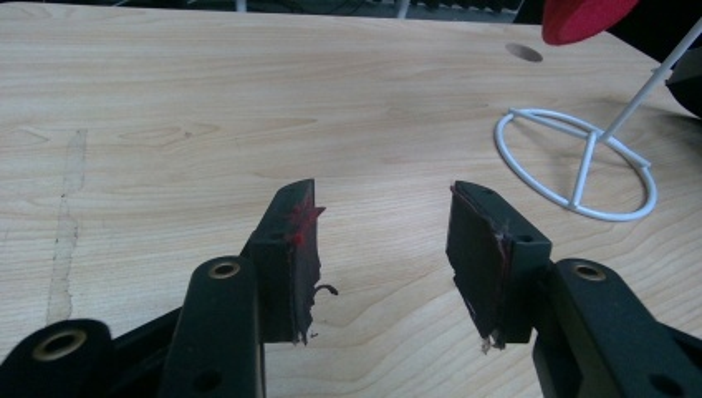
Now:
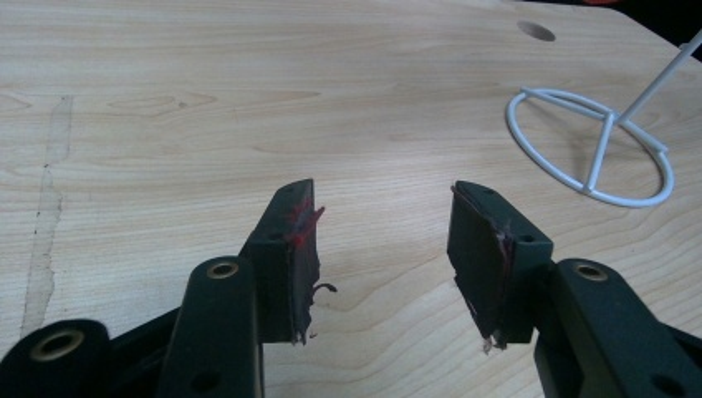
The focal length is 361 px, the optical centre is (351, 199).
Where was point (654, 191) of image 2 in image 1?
[638, 205]
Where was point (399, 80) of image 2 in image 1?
[392, 105]
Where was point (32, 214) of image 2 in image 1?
[51, 242]
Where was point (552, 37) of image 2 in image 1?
[539, 58]
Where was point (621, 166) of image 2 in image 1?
[606, 182]
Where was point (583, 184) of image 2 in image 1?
[569, 201]
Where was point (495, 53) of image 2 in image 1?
[484, 76]
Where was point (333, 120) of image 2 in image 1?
[329, 145]
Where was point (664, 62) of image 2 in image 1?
[647, 78]
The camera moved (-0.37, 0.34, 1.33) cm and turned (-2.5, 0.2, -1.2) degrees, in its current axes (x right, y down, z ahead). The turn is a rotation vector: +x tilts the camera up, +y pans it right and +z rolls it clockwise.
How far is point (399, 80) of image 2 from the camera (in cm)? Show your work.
In image 1: (392, 105)
Lens distortion: small
Corrected for the turn = (392, 105) rotated by (2.5, -0.2, 1.2) degrees = (393, 89)
Shift in y = 89 - 80 = 9 px, too small to triangulate
Depth by eye ≈ 30.0 cm
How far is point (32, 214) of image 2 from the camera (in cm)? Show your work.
In image 1: (51, 242)
Lens distortion: small
Corrected for the turn = (51, 242) rotated by (2.5, -0.2, 1.2) degrees = (49, 220)
Shift in x = 49 - 32 = 17 px
Pixels from centre = 49 - 351 = -302 px
Depth = (focal length * move right - pixels from centre * move ahead) / shift = (361 * (-0.37) - (-302) * 1.33) / 17 = (-133.57 - (-401.66)) / 17 = 268.09 / 17 = 15.8 cm
